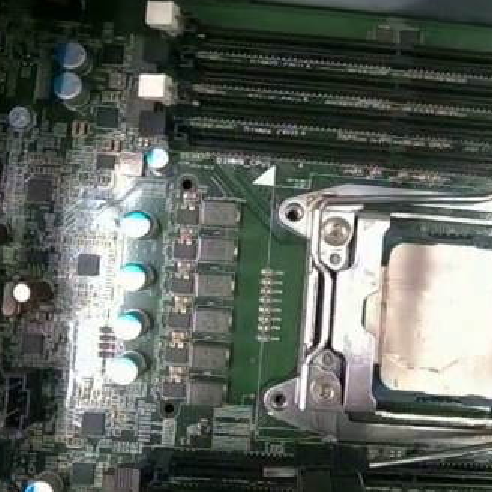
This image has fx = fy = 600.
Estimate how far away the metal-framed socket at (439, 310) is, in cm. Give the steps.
Actual size ≈ 7.9 cm
Endpoints: (431, 458), (446, 194)
Size in the image = √((446 − 431)² + (458 − 194)²) = 264 px
Distance from the camera = focal length × actual size ÷ size in the image = 600 × 7.9 ÷ 264 = 18.0 cm
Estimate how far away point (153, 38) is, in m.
0.161
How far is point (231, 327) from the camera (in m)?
0.178
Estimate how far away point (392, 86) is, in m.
0.179
